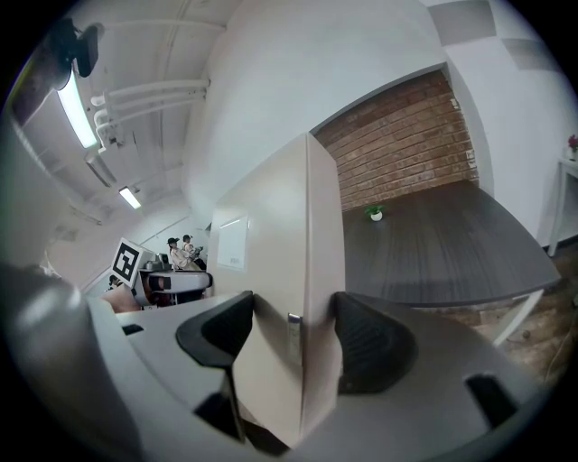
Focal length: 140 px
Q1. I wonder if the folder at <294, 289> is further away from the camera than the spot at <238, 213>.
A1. No.

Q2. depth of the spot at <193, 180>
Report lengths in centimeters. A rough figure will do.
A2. 259 centimeters.

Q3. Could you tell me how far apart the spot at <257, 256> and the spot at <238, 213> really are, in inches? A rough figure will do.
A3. 2 inches.

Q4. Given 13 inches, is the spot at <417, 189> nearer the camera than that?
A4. No.

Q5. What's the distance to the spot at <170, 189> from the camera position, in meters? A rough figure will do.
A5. 3.23 meters.

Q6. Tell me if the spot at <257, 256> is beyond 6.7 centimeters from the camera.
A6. Yes.

